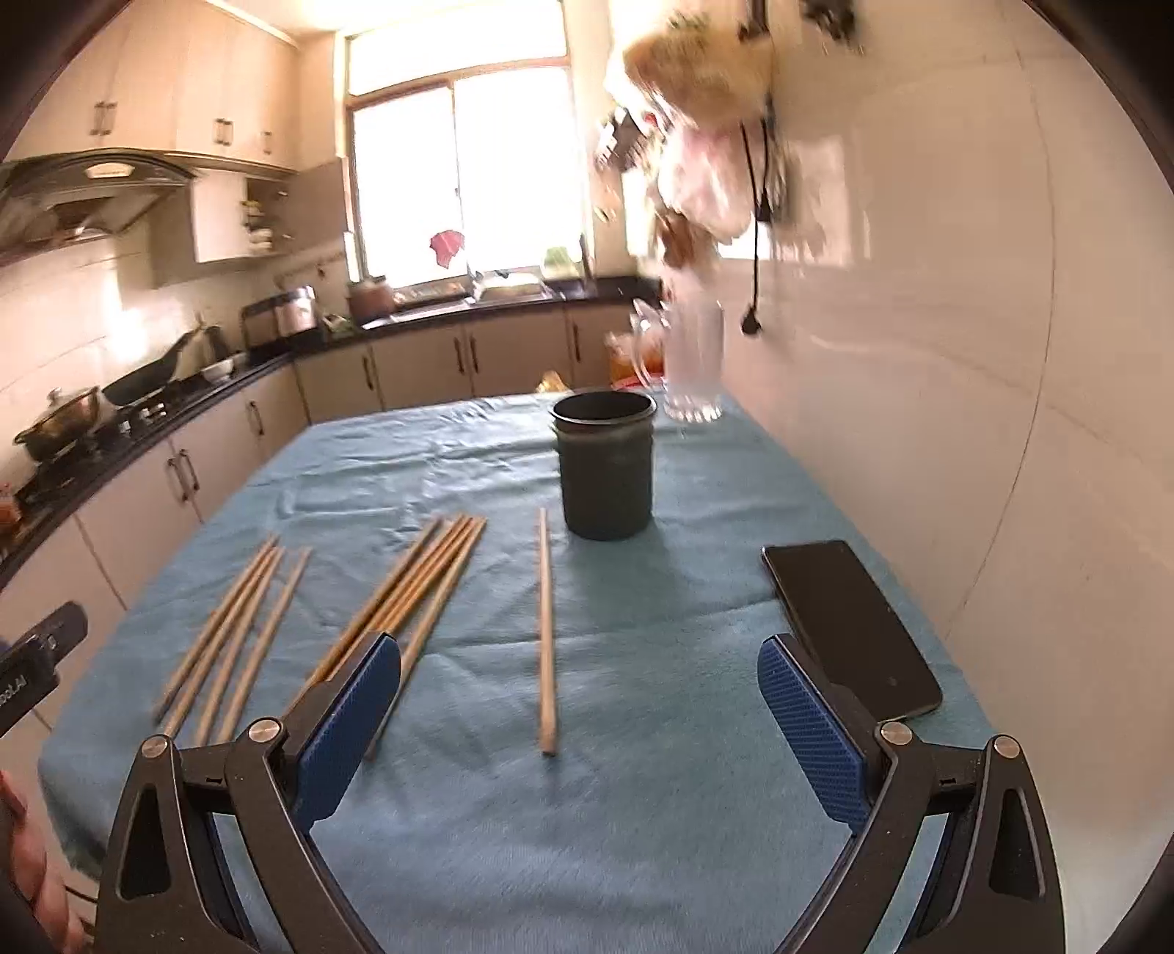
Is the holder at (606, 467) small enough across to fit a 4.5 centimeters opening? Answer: no
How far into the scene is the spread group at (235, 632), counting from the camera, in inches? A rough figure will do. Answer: 11 inches
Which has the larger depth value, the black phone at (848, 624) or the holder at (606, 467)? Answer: the holder
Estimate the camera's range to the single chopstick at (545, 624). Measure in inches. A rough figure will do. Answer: 11 inches
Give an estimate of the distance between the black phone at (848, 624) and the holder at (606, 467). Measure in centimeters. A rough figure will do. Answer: 20 centimeters
